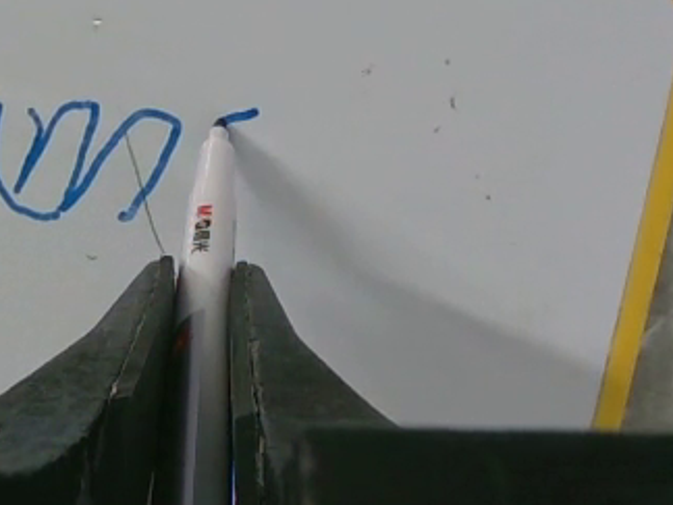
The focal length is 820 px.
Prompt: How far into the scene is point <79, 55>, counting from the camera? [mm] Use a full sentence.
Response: Point <79, 55> lies at roughly 197 millimeters from the camera.

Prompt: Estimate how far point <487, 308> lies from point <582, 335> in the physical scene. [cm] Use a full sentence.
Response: The segment joining point <582, 335> and point <487, 308> has a length of 2.2 centimeters.

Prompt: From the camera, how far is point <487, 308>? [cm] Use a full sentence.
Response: The estimated depth of point <487, 308> from the camera is 19.8 centimeters.

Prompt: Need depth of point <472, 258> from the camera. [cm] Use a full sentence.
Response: From the lens, point <472, 258> is about 19.6 centimeters away.

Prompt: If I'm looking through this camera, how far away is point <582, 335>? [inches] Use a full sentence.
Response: The camera sees point <582, 335> at a depth of 7.8 inches.

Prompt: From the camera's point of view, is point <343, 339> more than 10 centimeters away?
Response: Yes.

